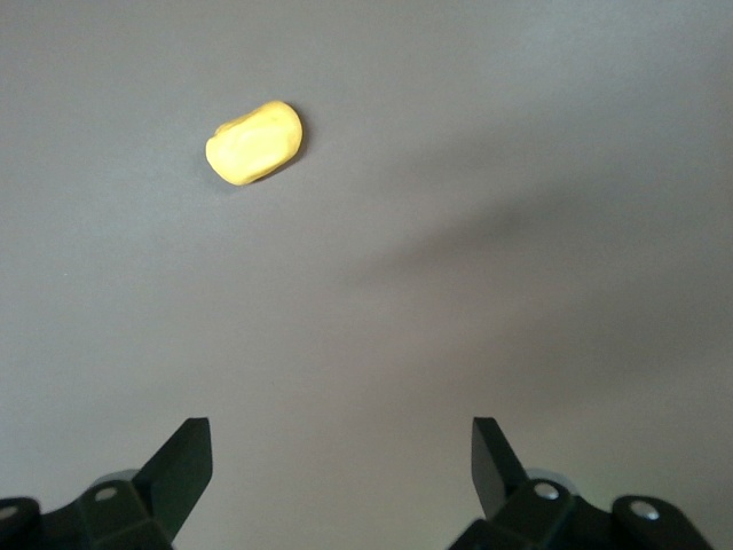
- Euclidean the surface at (583, 427)–the surface at (617, 317) (cm): 13.8
- Euclidean the potato located at (254, 140)–the surface at (30, 249) (cm): 27.8
- Euclidean the surface at (80, 287)–the surface at (369, 508) (cm): 42.1
- Euclidean the surface at (353, 497)–the surface at (502, 320) (cm): 28.2
- depth reading for the potato located at (254, 140) (cm): 40.7
- depth of the surface at (353, 497) (cm): 54.1
- the surface at (80, 287) camera distance (cm): 47.7
